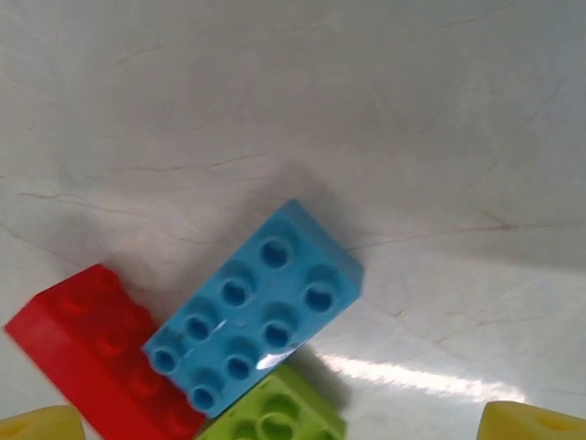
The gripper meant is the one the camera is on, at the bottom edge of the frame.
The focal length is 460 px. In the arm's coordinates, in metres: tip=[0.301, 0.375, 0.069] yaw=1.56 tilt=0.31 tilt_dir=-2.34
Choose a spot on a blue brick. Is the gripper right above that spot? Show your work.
Blue brick: at (286, 283)
Spot straight below the gripper: (307, 351)
Offset right in the image ≈ -0.005 m
Offset up in the image ≈ 0.019 m
Image right, in the arm's axes = (cos(yaw), sin(yaw)) = (cos(1.56), sin(1.56)) = (0.011, 1.000)
Image up, in the arm's axes = (-sin(yaw), cos(yaw)) = (-1.000, 0.011)
Move = offset right * image right + offset up * image up = -0.005 * (0.011, 1.000) + 0.019 * (-1.000, 0.011) = (-0.019, -0.005) m
Target = tip + move = (0.301, 0.375) + (-0.019, -0.005) = (0.282, 0.370) m
Length of the move = sqrt((-0.019)^2 + (-0.005)^2) = 0.01965 m
Lined up (within 0.02 m)? 0.01965 < 0.02, so yes
